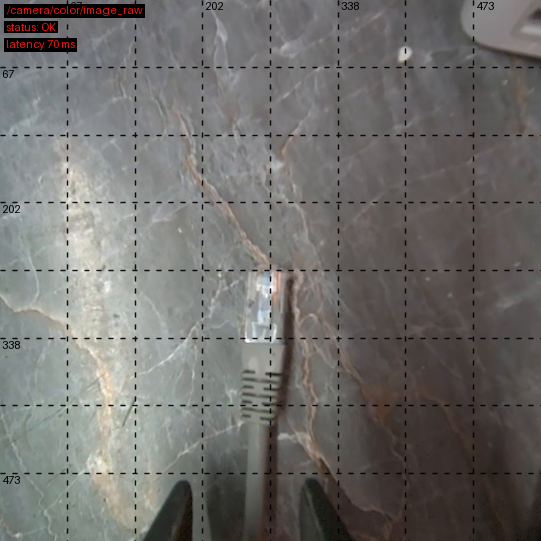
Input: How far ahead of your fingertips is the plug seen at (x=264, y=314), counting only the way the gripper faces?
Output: 0.029 m.
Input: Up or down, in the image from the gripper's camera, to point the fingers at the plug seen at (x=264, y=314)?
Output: Up.
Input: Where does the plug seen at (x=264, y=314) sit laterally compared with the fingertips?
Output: Right 0.008 m.
